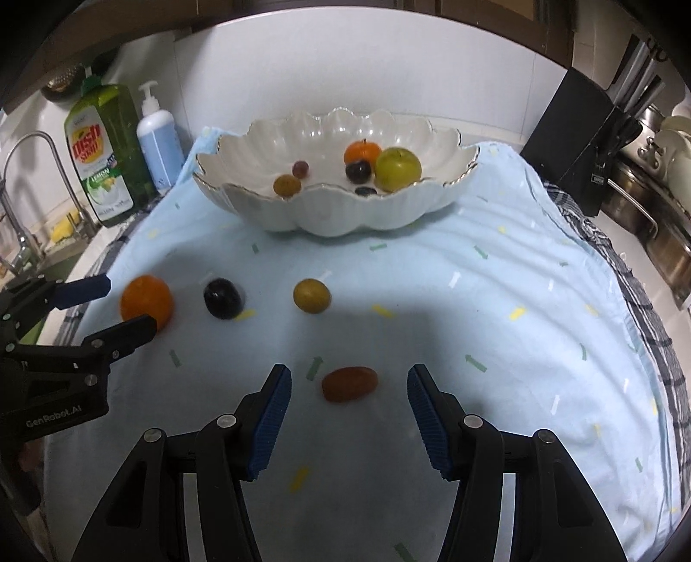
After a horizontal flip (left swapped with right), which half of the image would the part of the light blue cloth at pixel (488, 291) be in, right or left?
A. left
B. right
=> A
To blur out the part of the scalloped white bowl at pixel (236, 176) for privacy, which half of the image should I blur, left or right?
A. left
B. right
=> A
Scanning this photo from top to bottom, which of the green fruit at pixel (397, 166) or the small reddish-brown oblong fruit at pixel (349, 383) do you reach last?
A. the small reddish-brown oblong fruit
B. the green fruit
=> A
